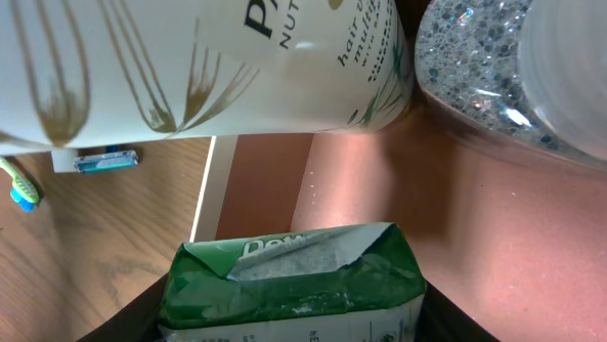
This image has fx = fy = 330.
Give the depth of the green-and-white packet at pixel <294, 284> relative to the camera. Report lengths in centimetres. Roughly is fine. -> 7 cm
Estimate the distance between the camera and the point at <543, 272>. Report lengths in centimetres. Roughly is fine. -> 15 cm
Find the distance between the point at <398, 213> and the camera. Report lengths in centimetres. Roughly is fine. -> 18 cm
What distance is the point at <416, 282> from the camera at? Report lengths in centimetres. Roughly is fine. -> 7 cm
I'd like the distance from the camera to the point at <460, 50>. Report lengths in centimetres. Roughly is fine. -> 7 cm
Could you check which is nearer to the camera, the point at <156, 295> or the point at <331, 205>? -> the point at <156, 295>
